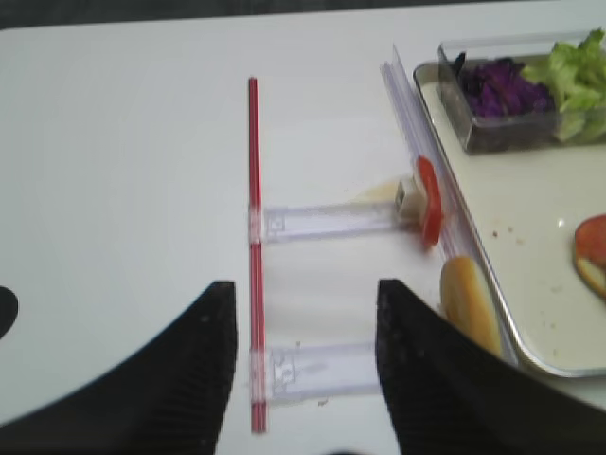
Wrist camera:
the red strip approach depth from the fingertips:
264 millimeters
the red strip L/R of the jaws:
left
